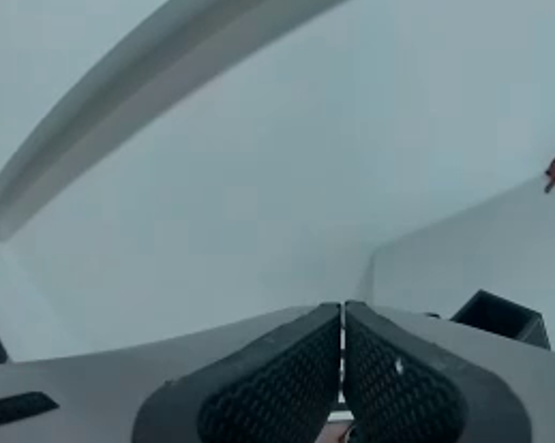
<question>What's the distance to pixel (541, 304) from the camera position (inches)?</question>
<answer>14.6</answer>
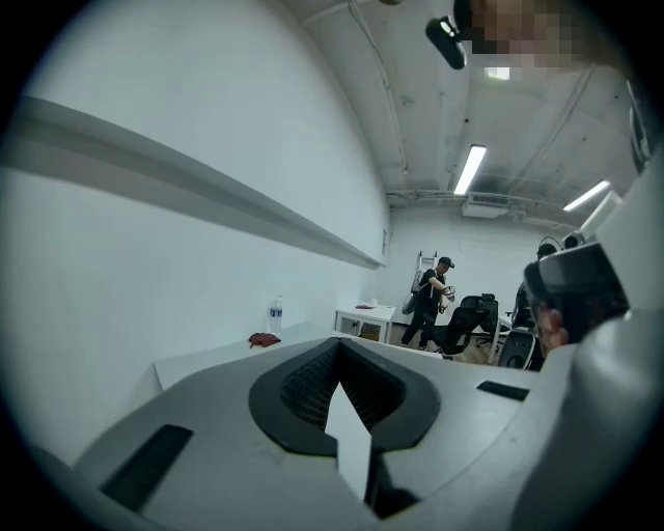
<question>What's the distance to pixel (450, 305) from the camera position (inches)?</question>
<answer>109.3</answer>
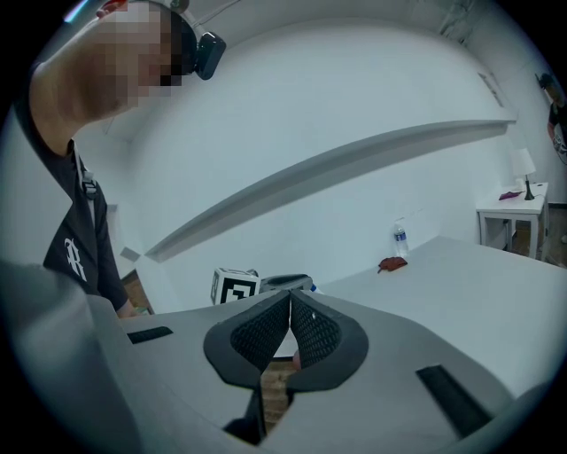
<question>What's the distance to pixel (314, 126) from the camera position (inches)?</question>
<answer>21.6</answer>
